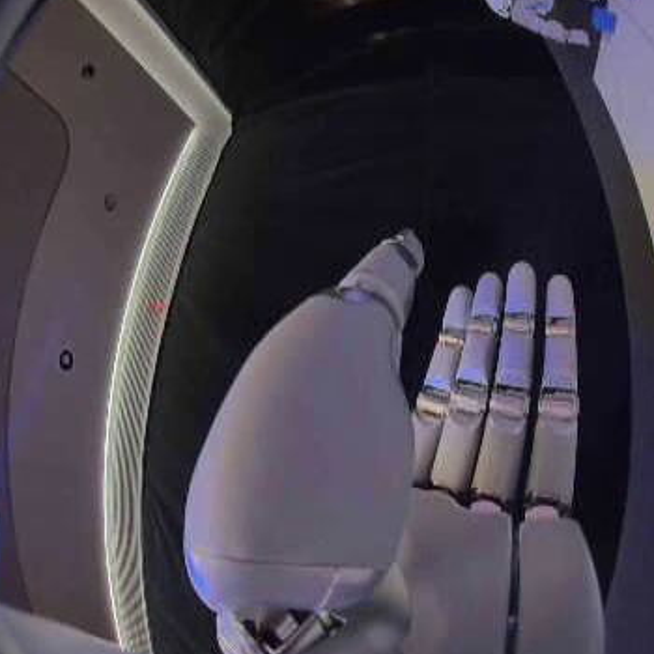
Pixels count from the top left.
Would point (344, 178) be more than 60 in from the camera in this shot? Nope
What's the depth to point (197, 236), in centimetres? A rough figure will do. Approx. 115 cm
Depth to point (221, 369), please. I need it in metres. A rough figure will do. Approx. 0.79 m
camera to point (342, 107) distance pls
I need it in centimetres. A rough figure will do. Approx. 88 cm
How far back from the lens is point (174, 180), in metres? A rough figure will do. Approx. 1.20 m
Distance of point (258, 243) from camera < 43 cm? Nope
